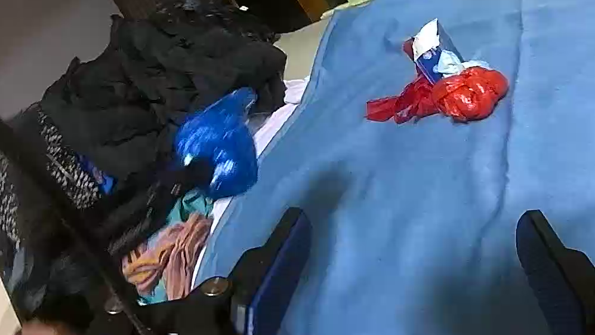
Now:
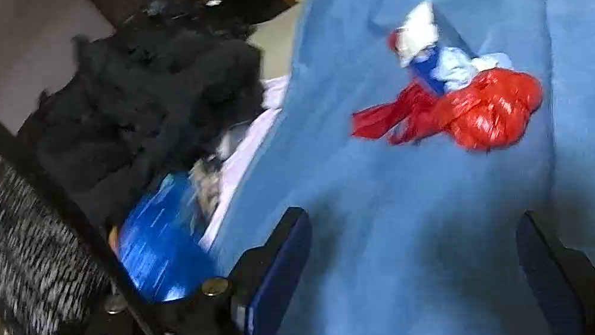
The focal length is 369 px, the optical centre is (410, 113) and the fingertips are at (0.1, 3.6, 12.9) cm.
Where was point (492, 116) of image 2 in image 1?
[471, 95]
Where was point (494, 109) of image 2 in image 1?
[473, 91]
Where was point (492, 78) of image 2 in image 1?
[474, 71]
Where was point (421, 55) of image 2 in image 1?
[427, 54]
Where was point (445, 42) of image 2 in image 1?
[444, 47]
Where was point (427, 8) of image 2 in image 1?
[433, 24]
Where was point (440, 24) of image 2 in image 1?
[442, 35]
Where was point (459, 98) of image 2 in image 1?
[449, 82]
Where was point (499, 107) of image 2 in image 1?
[476, 89]
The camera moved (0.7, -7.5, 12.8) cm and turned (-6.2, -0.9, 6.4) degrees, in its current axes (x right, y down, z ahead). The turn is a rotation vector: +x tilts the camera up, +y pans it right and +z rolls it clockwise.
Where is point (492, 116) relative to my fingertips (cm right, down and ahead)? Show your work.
In image 1: (471, 95)
Lens distortion: small
With the camera's turn undone = (471, 95) rotated by (6.2, 0.9, -6.4) degrees = (473, 47)
Shift in y = 47 - 116 = -69 px
Pixels from centre = 47 - 113 = -66 px
Depth = (focal length * move down - pixels from centre * move ahead) / shift = (369 * (-7.5) - (-66) * 12.8) / (-69) = (-2767.5 - (-844.8)) / (-69) = -1922.7 / (-69) = 27.9 cm
Right of the camera = (x - centre x) * depth / focal length = (492 - 410) * 27.9 / 369 = 6.2 cm
Down from the camera = (y - centre y) * depth / focal length = (116 - 113) * 27.9 / 369 = 0.2 cm
Offset = (right, down, depth) - fingertips = (6.2, 0.2, 27.9) - (0.1, 3.6, 12.9) = (6.1, -3.4, 15.0) cm
Between the fingers? no
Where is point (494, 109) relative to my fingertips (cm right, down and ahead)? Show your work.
In image 1: (473, 91)
Lens distortion: small
With the camera's turn undone = (473, 91) rotated by (6.2, 0.9, -6.4) degrees = (475, 43)
Shift in y = 43 - 109 = -66 px
Pixels from centre = 43 - 113 = -70 px
Depth = (focal length * move down - pixels from centre * move ahead) / shift = (369 * (-7.5) - (-70) * 12.8) / (-66) = (-2767.5 - (-896)) / (-66) = -1871.5 / (-66) = 28.4 cm
Right of the camera ≈ 6.6 cm
Down from the camera ≈ -0.4 cm
Offset = (right, down, depth) - fingertips = (6.6, -0.4, 28.4) - (0.1, 3.6, 12.9) = (6.5, -4.0, 15.5) cm
Between the fingers? no
